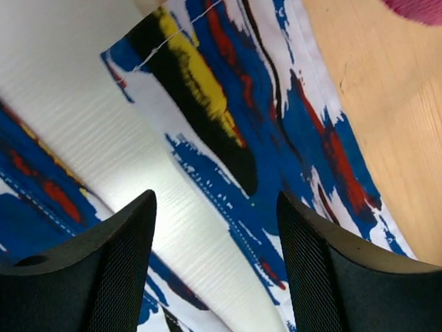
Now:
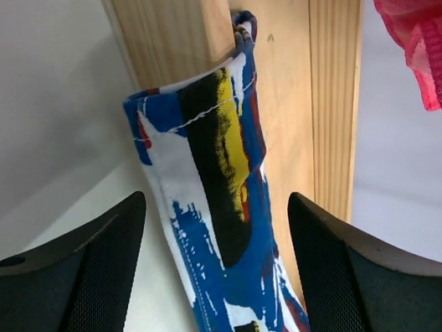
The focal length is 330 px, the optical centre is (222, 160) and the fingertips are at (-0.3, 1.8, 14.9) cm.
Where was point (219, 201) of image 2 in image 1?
[210, 130]
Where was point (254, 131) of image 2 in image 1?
[220, 57]
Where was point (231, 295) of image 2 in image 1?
[269, 226]
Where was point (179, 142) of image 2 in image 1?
[147, 79]
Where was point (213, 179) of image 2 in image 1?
[193, 109]
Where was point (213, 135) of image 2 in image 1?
[177, 68]
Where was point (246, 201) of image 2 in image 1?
[235, 126]
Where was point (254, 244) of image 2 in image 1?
[262, 168]
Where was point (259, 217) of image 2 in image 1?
[255, 140]
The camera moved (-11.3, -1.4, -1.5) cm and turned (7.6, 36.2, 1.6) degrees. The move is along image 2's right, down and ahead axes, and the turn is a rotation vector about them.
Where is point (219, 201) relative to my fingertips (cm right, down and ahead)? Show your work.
In image 1: (210, 130)
Lens distortion: small
Corrected for the turn = (210, 130) rotated by (-7.6, -36.2, -1.6) degrees = (-39, 177)
Shift in x = -39 - 219 = -258 px
Pixels from centre = -39 - 222 = -261 px
Depth = (focal length * move right - pixels from centre * move ahead) / shift = (330 * (-11.3) - (-261) * (-1.5)) / (-258) = (-3729 - 391.5) / (-258) = -4120.5 / (-258) = 16.0 cm
Right of the camera = (x - centre x) * depth / focal length = (219 - 222) * 16.0 / 330 = -0.1 cm
Down from the camera = (y - centre y) * depth / focal length = (201 - 160) * 16.0 / 330 = 2.0 cm
From the fingertips = (right, down, depth) - fingertips = (-0.1, 2.0, 16.0) - (-0.3, 1.8, 14.9) = (0.2, 0.2, 1.1) cm
If I closed now, would that point be between the fingertips? maybe
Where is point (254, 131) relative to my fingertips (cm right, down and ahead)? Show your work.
In image 1: (220, 57)
Lens distortion: small
Corrected for the turn = (220, 57) rotated by (-7.6, -36.2, -1.6) degrees = (-21, 90)
Shift in x = -21 - 254 = -275 px
Pixels from centre = -21 - 222 = -243 px
Depth = (focal length * move right - pixels from centre * move ahead) / shift = (330 * (-11.3) - (-243) * (-1.5)) / (-275) = (-3729 - 364.5) / (-275) = -4093.5 / (-275) = 14.9 cm
Right of the camera = (x - centre x) * depth / focal length = (254 - 222) * 14.9 / 330 = 1.4 cm
Down from the camera = (y - centre y) * depth / focal length = (131 - 160) * 14.9 / 330 = -1.3 cm
From the fingertips = (right, down, depth) - fingertips = (1.4, -1.3, 14.9) - (-0.3, 1.8, 14.9) = (1.7, -3.1, 0.0) cm
If I closed now, would that point be between the fingertips? no
